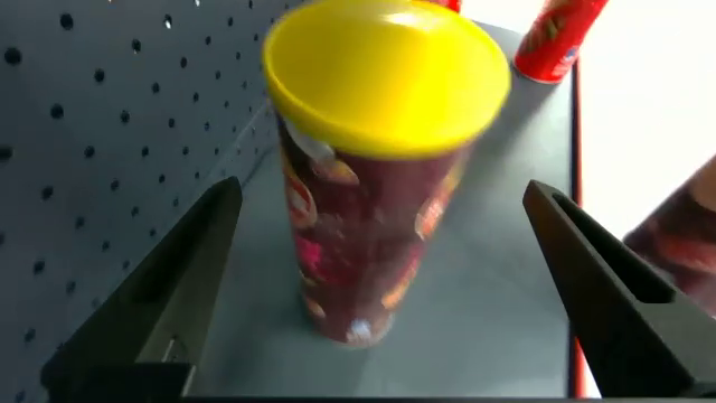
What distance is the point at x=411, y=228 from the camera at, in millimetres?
126 mm.
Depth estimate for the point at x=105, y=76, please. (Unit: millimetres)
177 mm.
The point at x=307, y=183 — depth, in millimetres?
111 mm.
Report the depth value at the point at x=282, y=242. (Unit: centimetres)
30.5 cm.
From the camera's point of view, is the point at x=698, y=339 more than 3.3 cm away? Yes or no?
Yes.
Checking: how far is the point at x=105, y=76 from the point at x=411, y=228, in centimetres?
16.6 cm.
